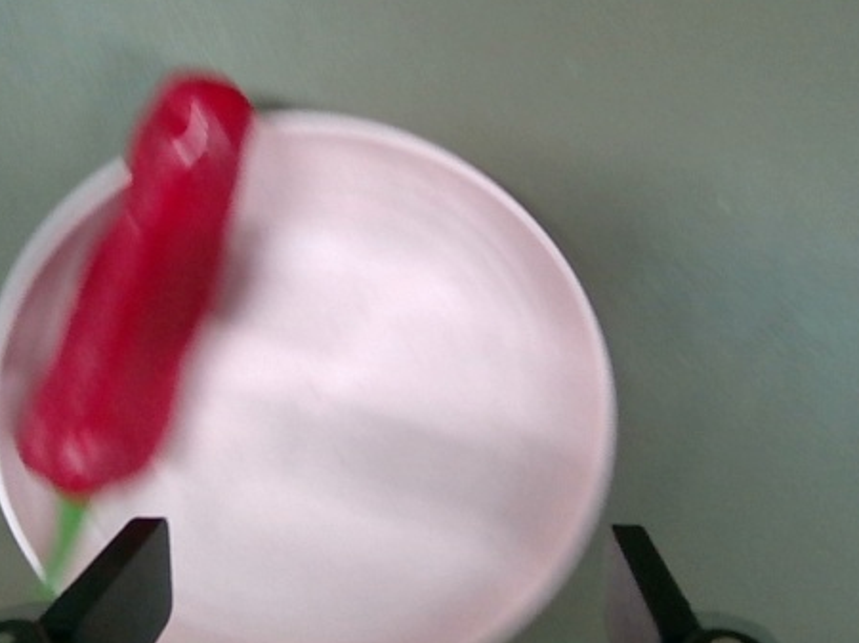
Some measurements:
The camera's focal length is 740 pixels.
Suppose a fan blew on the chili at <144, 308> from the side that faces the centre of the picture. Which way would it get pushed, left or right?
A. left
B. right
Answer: A. left
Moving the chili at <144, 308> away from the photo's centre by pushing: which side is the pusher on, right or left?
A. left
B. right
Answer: B. right
